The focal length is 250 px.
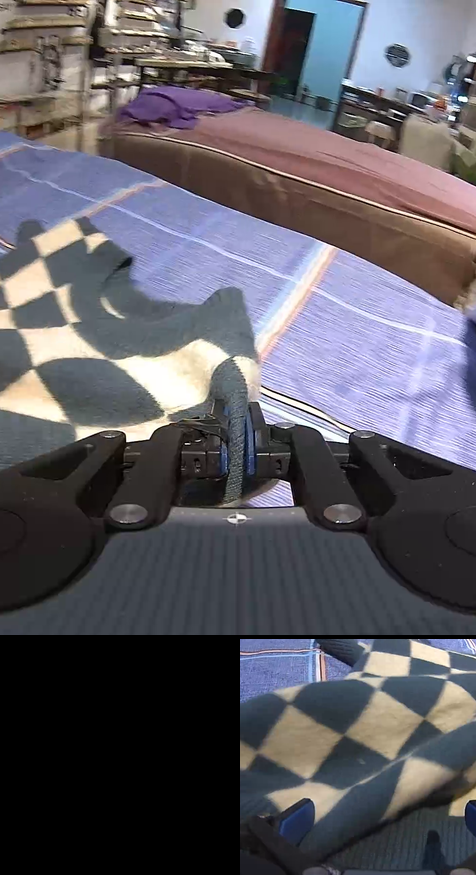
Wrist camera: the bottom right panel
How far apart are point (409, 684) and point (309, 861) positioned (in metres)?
0.17

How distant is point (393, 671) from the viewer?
0.855 ft

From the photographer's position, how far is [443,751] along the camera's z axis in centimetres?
16.0

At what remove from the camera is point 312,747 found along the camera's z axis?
0.18 meters

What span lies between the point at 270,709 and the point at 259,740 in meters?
0.03

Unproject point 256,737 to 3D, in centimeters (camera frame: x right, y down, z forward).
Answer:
(-7.6, -1.4, 17.7)

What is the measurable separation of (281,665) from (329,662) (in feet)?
0.23

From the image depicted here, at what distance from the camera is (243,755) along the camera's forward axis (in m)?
0.18

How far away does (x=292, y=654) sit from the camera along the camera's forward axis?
34.4 centimetres

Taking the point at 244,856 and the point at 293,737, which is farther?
the point at 293,737

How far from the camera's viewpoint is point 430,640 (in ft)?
1.40

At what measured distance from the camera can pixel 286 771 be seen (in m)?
0.18

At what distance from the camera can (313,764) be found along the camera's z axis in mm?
187

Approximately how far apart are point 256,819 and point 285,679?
258 mm

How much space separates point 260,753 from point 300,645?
0.820 feet

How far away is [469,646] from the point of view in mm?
439

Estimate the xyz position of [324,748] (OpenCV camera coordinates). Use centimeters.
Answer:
(-2.5, -0.6, 18.6)

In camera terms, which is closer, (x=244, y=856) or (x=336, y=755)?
(x=244, y=856)

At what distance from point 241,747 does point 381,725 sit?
0.11 m

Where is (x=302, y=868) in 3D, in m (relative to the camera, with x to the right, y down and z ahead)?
(-0.017, 0.032, 0.067)
